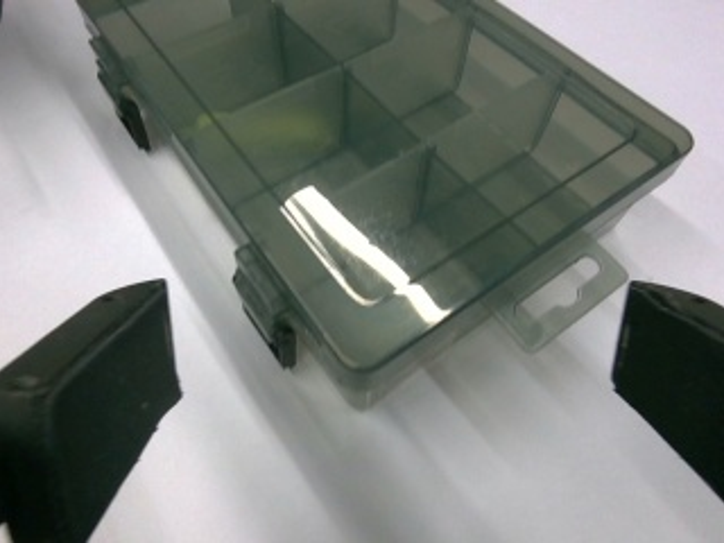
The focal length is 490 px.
point x=609, y=30 depth:
25.9 centimetres
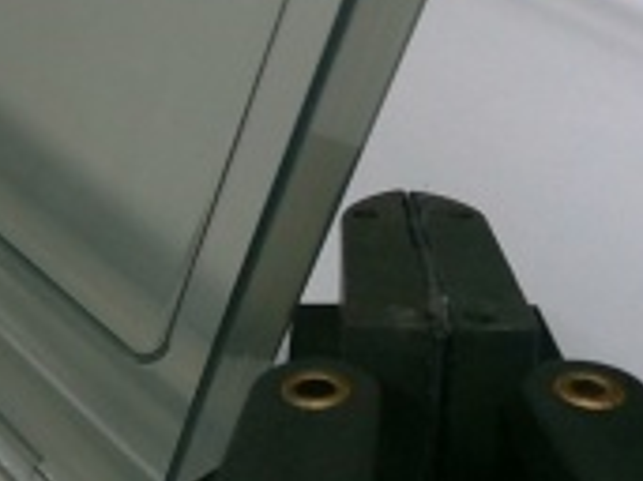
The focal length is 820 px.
point x=547, y=95 depth:
17.4 centimetres
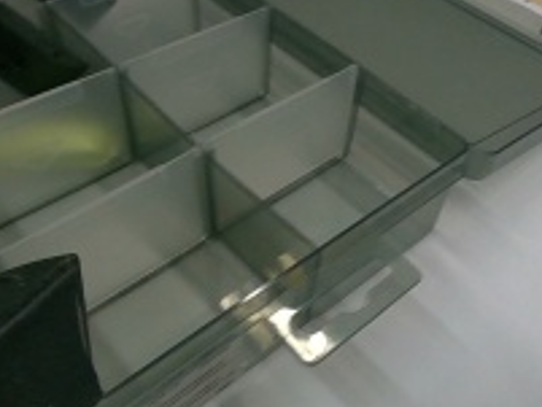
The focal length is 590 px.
point x=44, y=278 depth:
7.8 centimetres
